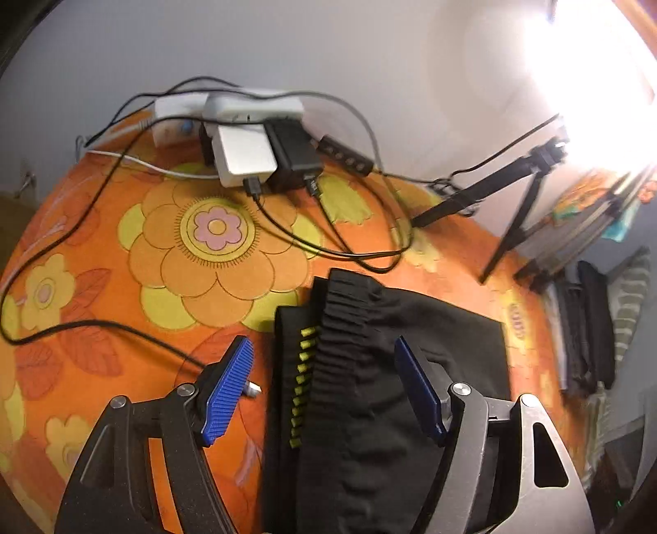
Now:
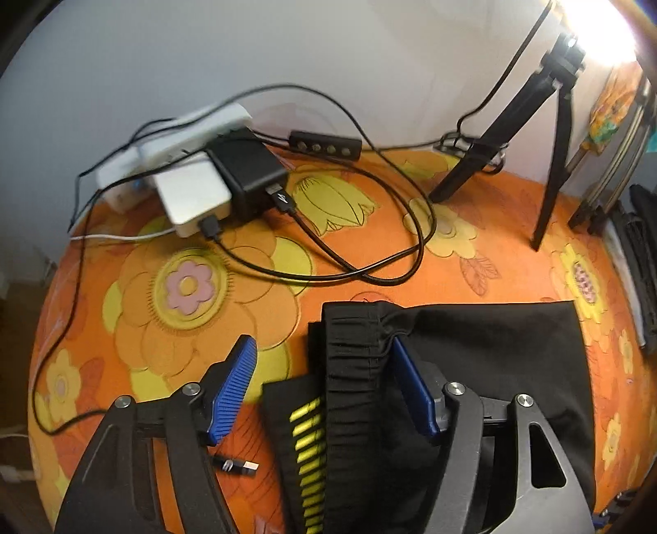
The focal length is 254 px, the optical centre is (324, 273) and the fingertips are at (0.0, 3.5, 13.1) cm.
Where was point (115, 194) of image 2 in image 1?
[165, 127]
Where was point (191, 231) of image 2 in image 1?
[234, 183]
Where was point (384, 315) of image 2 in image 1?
[372, 285]
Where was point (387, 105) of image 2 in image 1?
[402, 143]
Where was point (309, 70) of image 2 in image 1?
[358, 95]
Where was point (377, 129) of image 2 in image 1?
[387, 158]
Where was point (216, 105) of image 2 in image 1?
[282, 93]
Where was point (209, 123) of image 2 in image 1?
[275, 104]
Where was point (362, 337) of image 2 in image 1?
[355, 294]
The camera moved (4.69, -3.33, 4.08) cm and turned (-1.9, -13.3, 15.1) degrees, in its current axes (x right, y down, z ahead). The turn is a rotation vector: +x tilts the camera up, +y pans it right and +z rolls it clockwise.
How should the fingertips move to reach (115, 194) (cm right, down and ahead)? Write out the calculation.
Match in image 1: (165, 127)
Lens distortion: too large to triangulate
Depth ≈ 15.4 cm
Right of the camera ≈ -17.9 cm
Down from the camera ≈ -6.7 cm
From the fingertips = (right, down, depth) − fingertips = (-17.9, -6.7, 15.4) − (0.0, 3.5, 13.1) = (-17.9, -10.2, 2.3) cm
Is that point where the fingertips would close? no
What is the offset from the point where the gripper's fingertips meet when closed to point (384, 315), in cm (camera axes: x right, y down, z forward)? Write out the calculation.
Match in image 1: (372, 285)
Lens distortion: small
With the camera's turn undone = (372, 285) rotated by (1.9, 13.3, -15.1) degrees = (437, 255)
Shift in y = 255 − 315 = -60 px
Pixels from centre = 255 − 273 = -18 px
Depth = (focal length × move down − pixels from centre × move ahead) ÷ shift = (254 × (-3.33) − (-18) × 4.08) ÷ (-60) = (-845.82 − (-73.44)) ÷ (-60) = -772.38 ÷ (-60) = 12.9 cm
Right of the camera = (x − centre x) × depth ÷ focal length = (384 − 324) × 12.9 ÷ 254 = 3.0 cm
Down from the camera = (y − centre y) × depth ÷ focal length = (315 − 273) × 12.9 ÷ 254 = 2.1 cm
From the fingertips = (right, down, depth) − fingertips = (3.0, 2.1, 12.9) − (0.0, 3.5, 13.1) = (3.0, -1.4, -0.2) cm
Is that point where the fingertips would close? maybe
